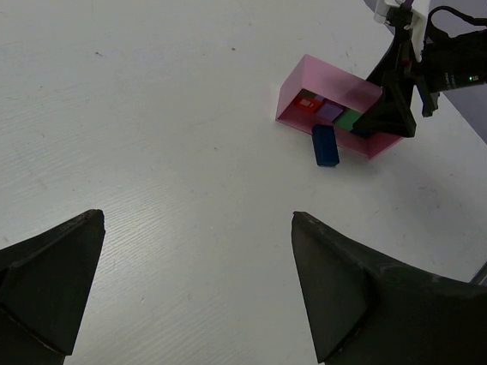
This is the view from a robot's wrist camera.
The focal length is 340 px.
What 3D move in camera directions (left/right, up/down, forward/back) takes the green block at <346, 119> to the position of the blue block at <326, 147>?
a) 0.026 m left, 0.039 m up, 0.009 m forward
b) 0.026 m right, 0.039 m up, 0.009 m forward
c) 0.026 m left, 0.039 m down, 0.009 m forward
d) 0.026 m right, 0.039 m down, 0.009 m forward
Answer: c
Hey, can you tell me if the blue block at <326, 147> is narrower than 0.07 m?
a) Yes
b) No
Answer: a
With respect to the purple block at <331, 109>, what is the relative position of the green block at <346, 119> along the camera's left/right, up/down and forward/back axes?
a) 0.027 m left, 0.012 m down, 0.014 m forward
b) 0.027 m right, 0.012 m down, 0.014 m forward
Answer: b
